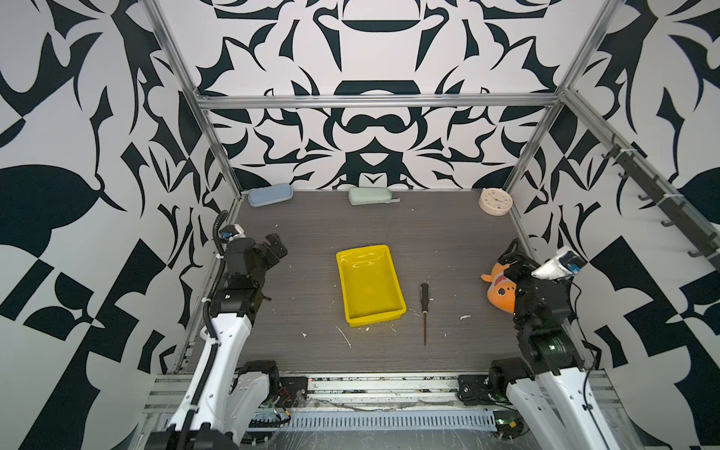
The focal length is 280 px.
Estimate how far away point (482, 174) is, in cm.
122.0
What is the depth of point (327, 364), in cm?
80.2
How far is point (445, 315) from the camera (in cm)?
89.1
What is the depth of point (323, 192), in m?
1.25
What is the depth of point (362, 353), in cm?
82.1
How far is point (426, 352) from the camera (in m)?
0.82
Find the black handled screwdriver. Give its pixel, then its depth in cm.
(424, 290), 92.3 cm
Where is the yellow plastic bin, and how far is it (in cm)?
(371, 292), 93.0 cm
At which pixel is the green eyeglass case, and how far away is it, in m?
(357, 196), 1.171 m
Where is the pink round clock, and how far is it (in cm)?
(495, 201), 116.5 cm
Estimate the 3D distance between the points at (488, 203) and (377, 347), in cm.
72.2
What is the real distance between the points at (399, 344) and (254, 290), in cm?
47.4
